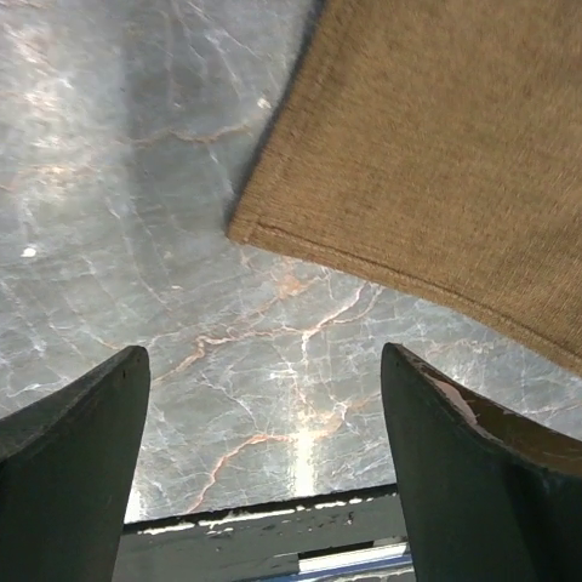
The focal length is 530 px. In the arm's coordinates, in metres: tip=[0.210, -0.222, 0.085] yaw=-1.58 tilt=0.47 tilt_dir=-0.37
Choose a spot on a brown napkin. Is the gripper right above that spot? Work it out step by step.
Brown napkin: pixel (515, 164)
Going straight down, the gripper lands at: (231, 258)
Error right in the picture ≈ 0.121 m
Error up in the picture ≈ 0.035 m
Picture right, in the arm's axes = (cos(yaw), sin(yaw)) = (cos(-1.58), sin(-1.58)) = (-0.009, -1.000)
Picture up, in the arm's axes = (-sin(yaw), cos(yaw)) = (1.000, -0.009)
Move = error right × picture right + error up × picture up = 0.121 × (-0.009, -1.000) + 0.035 × (1.000, -0.009) = (0.034, -0.121) m
Goal = tip + move = (0.210, -0.222) + (0.034, -0.121) = (0.244, -0.343) m
Length of the move = √(0.034² + (-0.121)²) = 0.126 m
Lined up (within 0.02 m)? 0.126 ≥ 0.02, so no
